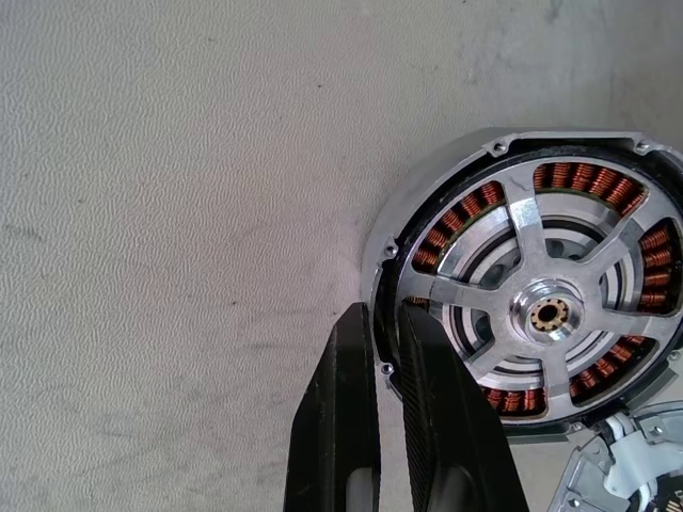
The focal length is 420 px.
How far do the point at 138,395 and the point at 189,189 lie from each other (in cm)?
6.6

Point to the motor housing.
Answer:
[397, 229]

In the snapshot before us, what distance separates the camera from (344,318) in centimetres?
8.9

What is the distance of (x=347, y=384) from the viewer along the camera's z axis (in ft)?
0.23

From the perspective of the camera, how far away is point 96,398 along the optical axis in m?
0.13

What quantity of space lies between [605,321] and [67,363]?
148 millimetres

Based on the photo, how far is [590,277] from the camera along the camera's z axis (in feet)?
0.34

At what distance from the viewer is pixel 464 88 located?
0.446ft

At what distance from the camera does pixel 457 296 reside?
4.14 inches

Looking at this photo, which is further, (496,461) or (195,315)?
(195,315)

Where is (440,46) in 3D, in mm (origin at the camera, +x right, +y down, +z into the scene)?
(33, -65, 132)

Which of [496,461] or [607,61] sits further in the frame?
[607,61]

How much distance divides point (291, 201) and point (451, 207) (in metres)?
0.05

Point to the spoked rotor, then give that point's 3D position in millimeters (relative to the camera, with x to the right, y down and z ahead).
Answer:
[550,316], at (54, 16, 105)

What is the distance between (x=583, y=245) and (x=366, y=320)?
0.06 m

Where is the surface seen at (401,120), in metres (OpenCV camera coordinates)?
(0.021, -0.043, 0.135)

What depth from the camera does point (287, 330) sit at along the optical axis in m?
0.14

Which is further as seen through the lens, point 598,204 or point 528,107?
point 528,107

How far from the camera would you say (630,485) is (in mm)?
106
